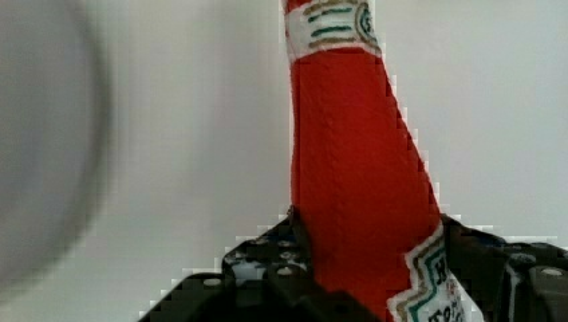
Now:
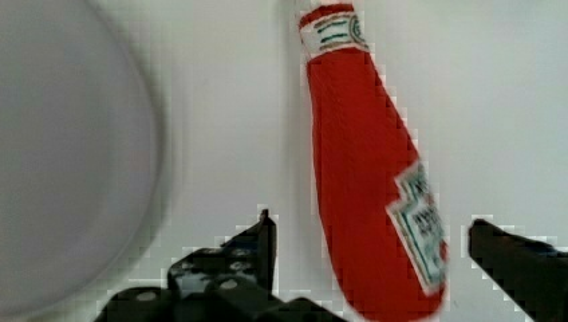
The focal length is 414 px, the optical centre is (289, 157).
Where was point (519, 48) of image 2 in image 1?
out of view
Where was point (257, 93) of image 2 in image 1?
hidden
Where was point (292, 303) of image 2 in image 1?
on the gripper
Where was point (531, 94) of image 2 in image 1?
out of view
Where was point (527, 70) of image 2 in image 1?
out of view
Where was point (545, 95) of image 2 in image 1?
out of view
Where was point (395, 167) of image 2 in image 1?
moved
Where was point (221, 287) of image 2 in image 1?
on the gripper
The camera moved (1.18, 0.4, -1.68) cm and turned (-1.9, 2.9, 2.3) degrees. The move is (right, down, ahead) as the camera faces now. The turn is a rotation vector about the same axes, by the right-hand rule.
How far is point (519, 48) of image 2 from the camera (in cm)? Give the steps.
Match in image 1: out of view, so can't triangulate
Depth by eye ≈ 24.9 cm
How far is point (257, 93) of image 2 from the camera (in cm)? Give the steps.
Match in image 1: hidden, so can't triangulate
Depth by eye ≈ 26.0 cm
